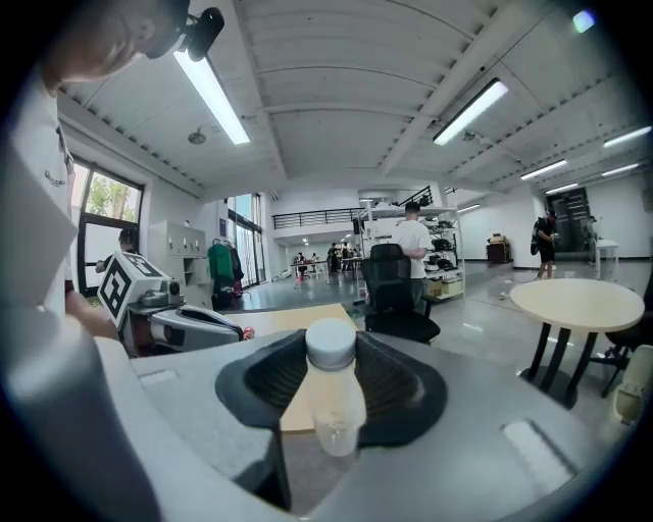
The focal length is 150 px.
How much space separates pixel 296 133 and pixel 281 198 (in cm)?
360.0

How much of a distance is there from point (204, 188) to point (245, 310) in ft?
8.673

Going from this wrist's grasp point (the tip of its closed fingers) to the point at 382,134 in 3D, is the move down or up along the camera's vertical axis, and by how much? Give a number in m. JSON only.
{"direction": "up", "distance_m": 1.849}

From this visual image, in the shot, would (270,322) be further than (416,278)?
No

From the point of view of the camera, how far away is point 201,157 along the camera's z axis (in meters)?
1.653

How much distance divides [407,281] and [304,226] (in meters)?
4.273

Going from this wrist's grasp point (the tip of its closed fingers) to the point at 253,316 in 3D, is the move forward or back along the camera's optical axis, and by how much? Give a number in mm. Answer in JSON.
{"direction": "forward", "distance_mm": 988}

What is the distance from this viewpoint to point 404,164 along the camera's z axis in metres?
2.651

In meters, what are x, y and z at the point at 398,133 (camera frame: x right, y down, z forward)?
(0.955, -1.812, 1.774)

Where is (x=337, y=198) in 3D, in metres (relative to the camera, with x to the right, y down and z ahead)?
(0.170, -2.093, 5.188)

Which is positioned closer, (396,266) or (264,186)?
(396,266)

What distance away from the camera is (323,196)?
514.8 centimetres

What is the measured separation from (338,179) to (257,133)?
1.611 meters

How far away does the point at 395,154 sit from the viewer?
212.9cm

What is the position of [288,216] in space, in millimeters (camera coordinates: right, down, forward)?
(-1499, -1412, 5043)

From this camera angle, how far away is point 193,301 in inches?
70.77

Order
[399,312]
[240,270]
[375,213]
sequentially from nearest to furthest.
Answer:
[399,312] → [375,213] → [240,270]

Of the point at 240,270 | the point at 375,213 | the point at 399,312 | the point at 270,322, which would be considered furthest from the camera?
the point at 240,270

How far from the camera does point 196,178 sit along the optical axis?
83.13 inches

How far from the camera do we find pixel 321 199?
5.143 m

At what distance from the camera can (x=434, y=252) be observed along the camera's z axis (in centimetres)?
235.7

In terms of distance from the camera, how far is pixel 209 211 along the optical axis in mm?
2883

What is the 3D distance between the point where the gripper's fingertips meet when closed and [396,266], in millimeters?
1417

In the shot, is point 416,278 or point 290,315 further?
point 416,278

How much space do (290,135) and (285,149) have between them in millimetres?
317

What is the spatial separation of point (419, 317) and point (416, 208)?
3.853 ft

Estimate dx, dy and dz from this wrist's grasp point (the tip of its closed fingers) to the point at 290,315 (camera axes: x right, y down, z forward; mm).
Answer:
(-304, 373, 976)
